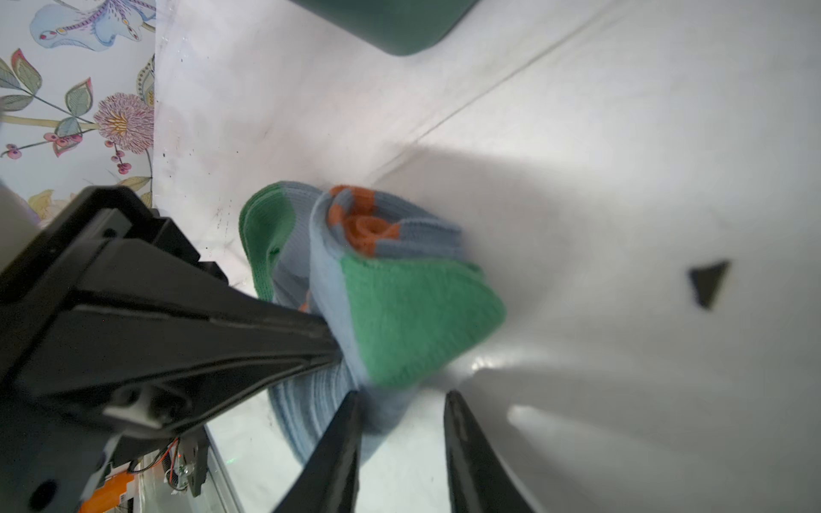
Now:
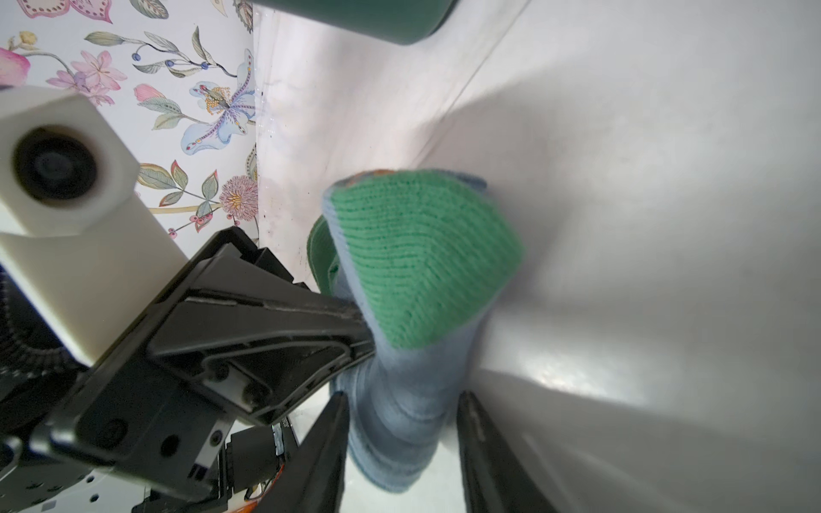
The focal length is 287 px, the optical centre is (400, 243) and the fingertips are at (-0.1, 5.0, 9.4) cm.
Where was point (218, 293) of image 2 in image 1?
[132, 299]
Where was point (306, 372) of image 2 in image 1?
[244, 381]
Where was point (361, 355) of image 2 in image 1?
[316, 365]
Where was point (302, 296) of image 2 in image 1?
[257, 307]
